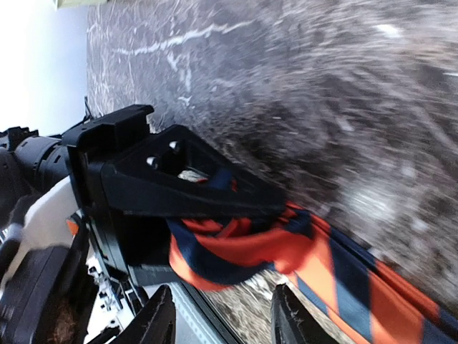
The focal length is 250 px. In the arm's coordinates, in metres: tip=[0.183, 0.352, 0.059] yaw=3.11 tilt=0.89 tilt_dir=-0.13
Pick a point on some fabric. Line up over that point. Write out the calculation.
Fabric: pixel (374, 306)
Going straight down, the gripper lands at: (296, 248)
Gap right in the image ≈ 0.051 m
Gap up in the image ≈ -0.004 m
Image right, in the arm's axes = (cos(yaw), sin(yaw)) = (cos(3.11), sin(3.11)) = (-1.000, 0.032)
Image up, in the arm's axes = (-sin(yaw), cos(yaw)) = (-0.032, -1.000)
Move = gap right × image right + gap up × image up = 0.051 × (-1.000, 0.032) + (-0.004) × (-0.032, -1.000) = (-0.051, 0.006) m
Goal = tip + move = (0.183, 0.352) + (-0.051, 0.006) = (0.132, 0.358) m
Distance to move = √((-0.051)² + 0.006²) = 0.051 m
Already lined up (within 0.02 m)? 0.051 ≥ 0.02, so no
